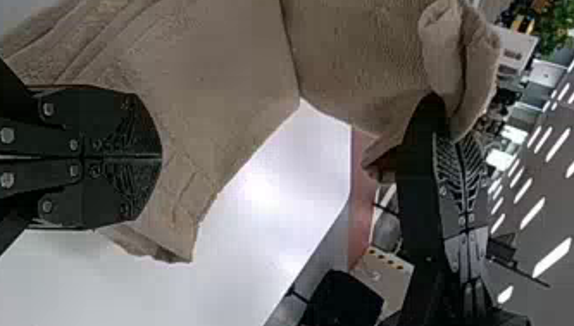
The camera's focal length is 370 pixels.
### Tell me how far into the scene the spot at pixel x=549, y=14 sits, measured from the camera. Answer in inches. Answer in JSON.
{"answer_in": 350.5}

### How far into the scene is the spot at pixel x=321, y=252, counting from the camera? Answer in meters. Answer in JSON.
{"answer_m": 4.331}

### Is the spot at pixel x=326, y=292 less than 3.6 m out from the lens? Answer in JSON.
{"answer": false}

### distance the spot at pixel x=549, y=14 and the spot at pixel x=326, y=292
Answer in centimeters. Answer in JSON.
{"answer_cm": 884.6}

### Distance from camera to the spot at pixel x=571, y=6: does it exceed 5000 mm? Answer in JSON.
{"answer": true}

